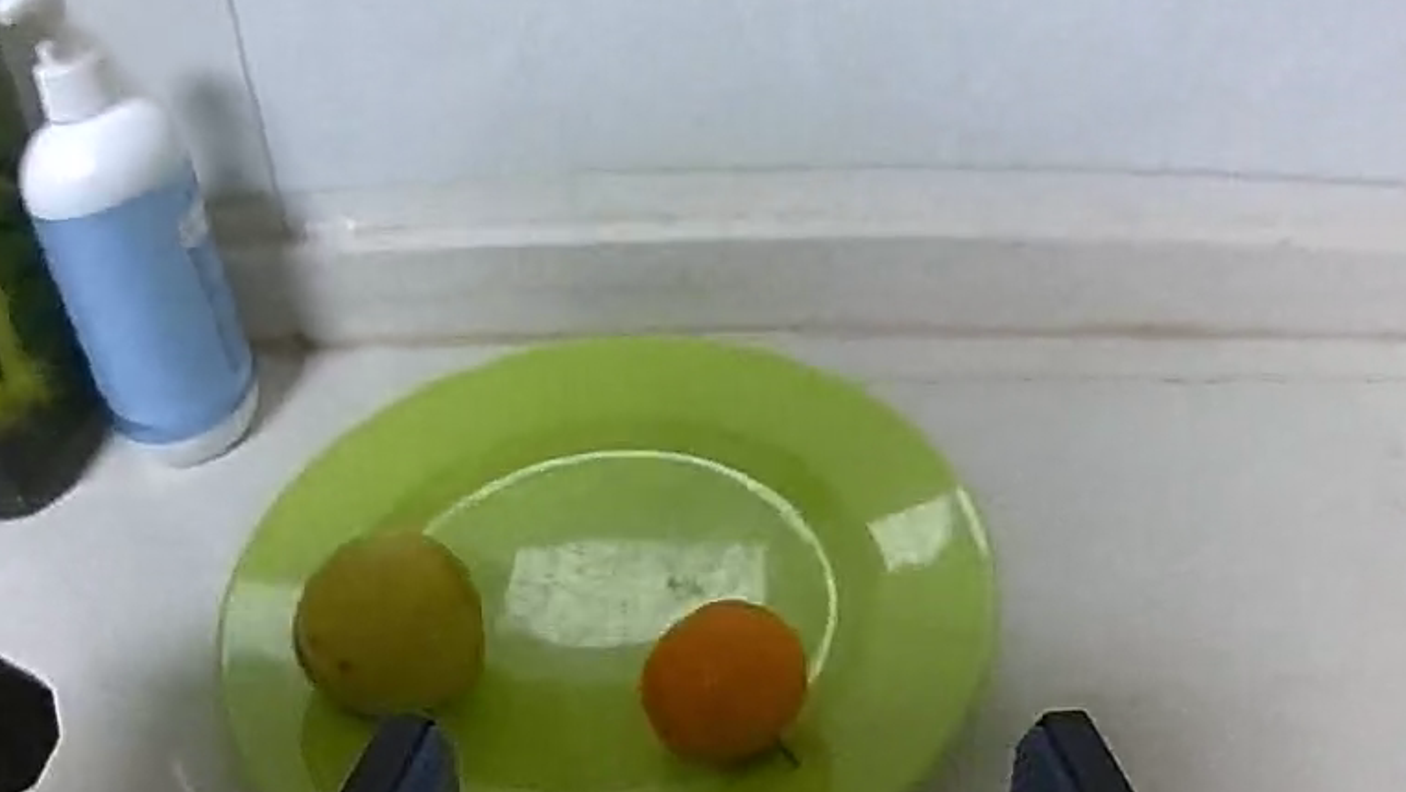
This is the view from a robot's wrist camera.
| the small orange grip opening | 0.041 m. |
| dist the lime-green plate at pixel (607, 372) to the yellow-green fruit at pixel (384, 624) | 0.144 m. |
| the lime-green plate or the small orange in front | The small orange. |
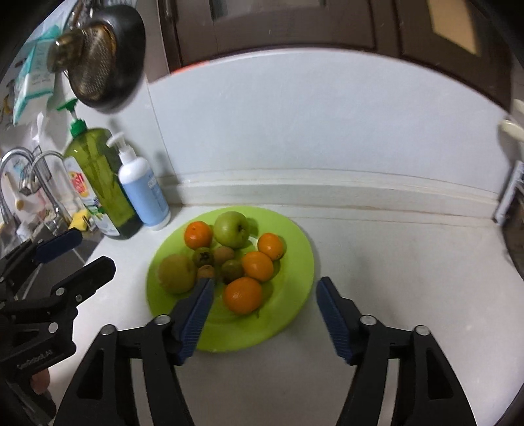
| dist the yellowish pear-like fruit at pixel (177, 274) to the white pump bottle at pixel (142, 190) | 0.164 m. |
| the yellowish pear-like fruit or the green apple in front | The yellowish pear-like fruit. |
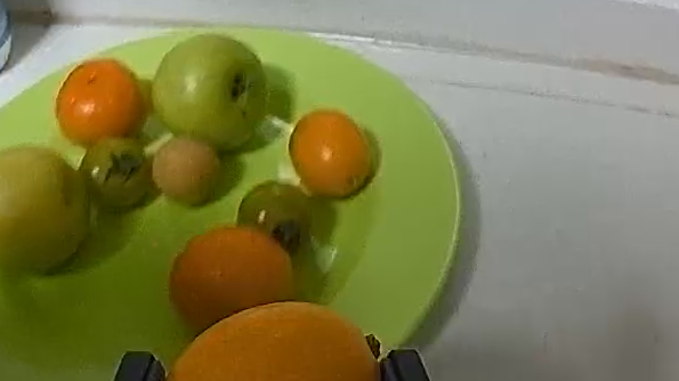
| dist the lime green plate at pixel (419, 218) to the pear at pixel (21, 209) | 0.145 m. |
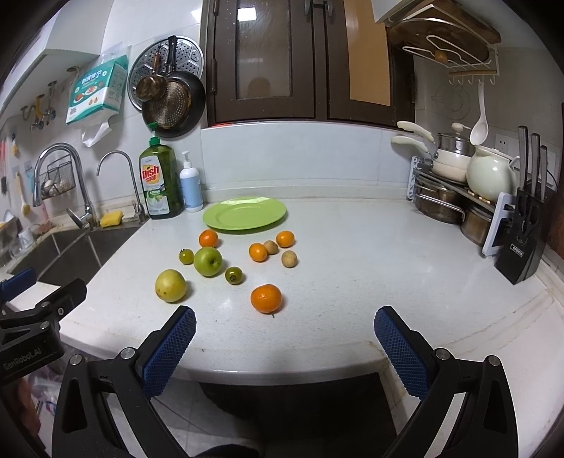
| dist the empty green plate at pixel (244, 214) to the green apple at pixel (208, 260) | 0.265 m. |
